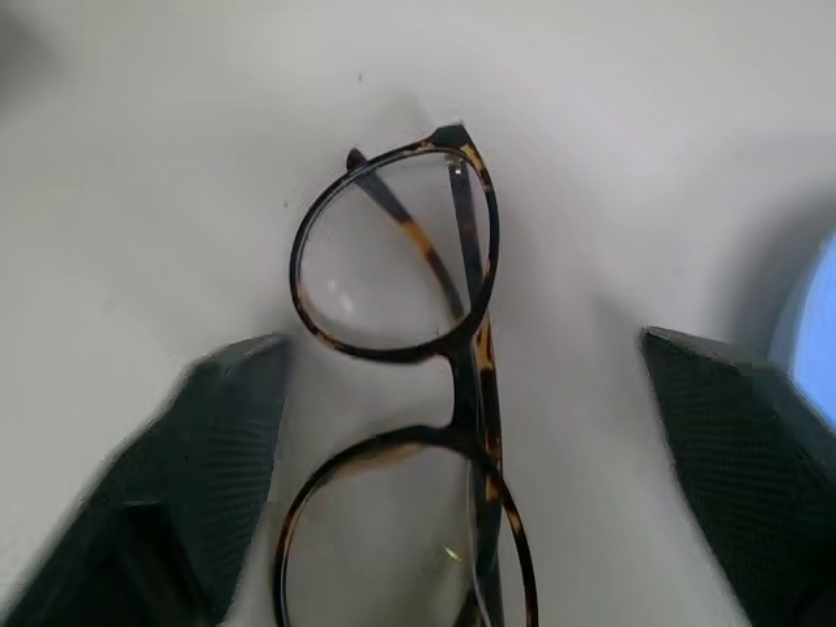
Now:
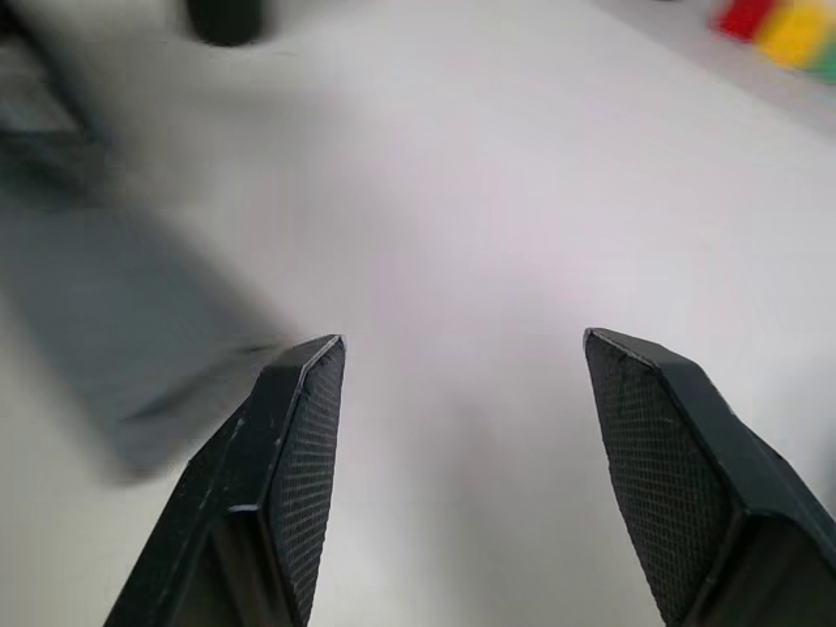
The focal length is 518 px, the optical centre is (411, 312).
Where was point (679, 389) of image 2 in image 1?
on the gripper
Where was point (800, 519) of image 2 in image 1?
on the gripper
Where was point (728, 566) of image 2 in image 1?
on the gripper
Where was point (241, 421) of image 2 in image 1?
on the gripper
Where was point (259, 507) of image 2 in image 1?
on the gripper
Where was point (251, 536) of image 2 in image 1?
on the gripper
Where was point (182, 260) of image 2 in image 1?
out of view
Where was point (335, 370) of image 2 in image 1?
on the gripper
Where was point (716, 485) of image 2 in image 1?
on the gripper
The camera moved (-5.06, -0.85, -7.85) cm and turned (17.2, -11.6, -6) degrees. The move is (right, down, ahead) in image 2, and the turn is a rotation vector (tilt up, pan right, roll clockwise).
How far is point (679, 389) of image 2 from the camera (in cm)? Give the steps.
Match in image 1: it moves with the camera, so can't triangulate
Estimated depth ~ 6.9 cm
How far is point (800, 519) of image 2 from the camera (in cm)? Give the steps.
Match in image 1: it moves with the camera, so can't triangulate
Estimated depth ~ 5.5 cm
